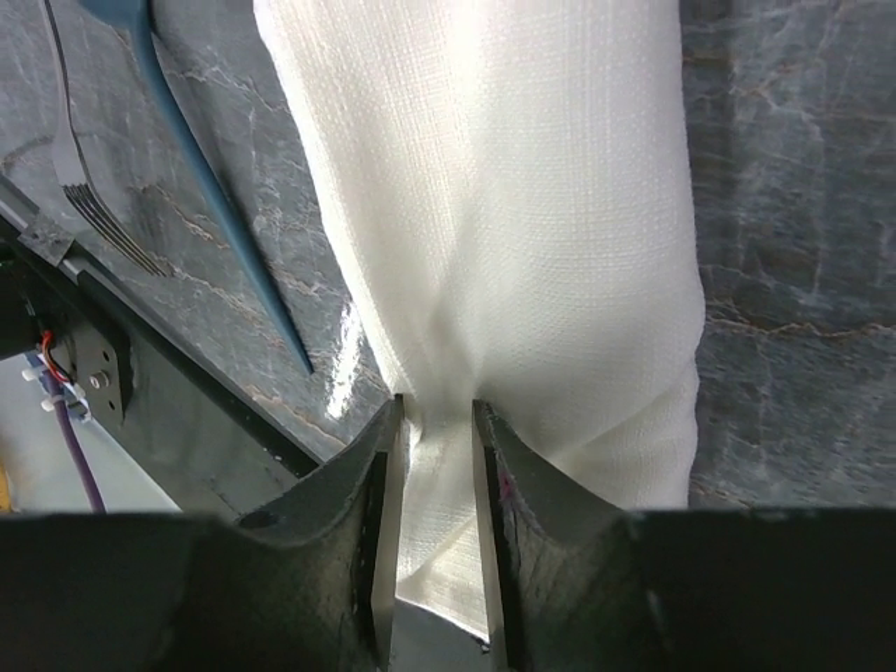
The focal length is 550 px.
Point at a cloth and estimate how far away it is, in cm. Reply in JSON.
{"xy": [496, 147], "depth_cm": 12.0}
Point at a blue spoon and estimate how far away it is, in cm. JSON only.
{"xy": [137, 24], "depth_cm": 18.0}
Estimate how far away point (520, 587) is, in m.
0.07
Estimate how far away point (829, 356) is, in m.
0.11
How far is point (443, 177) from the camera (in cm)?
12.9
